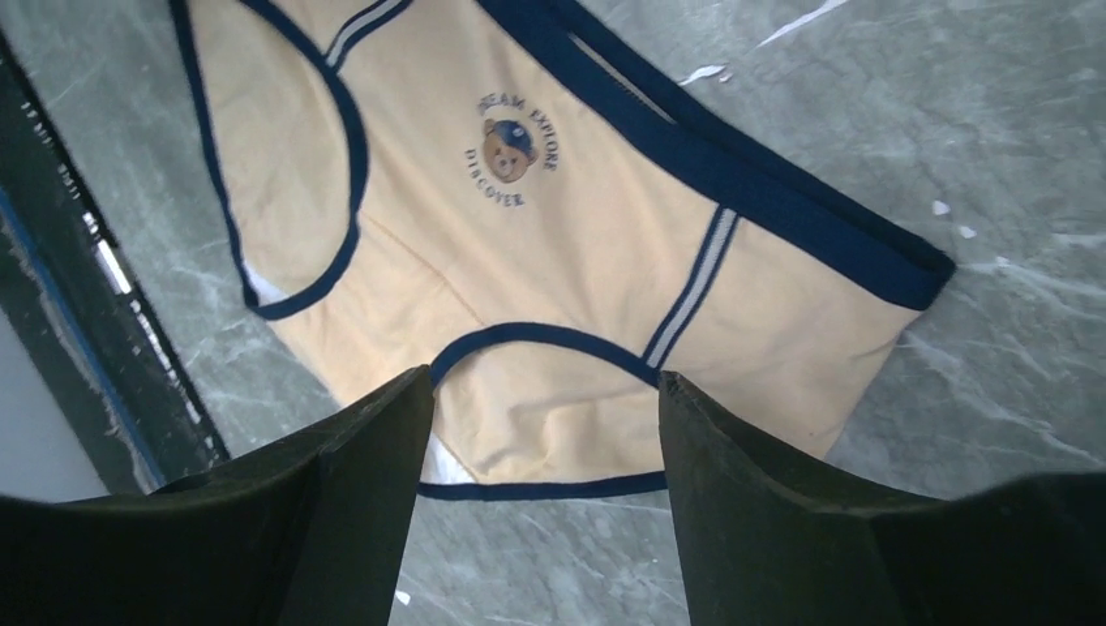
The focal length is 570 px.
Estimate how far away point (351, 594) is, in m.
0.094
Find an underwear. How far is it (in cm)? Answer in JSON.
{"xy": [513, 222], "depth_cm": 22.2}
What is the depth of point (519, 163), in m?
0.215
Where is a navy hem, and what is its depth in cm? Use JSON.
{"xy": [701, 149], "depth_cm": 18.7}
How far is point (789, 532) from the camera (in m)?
0.062
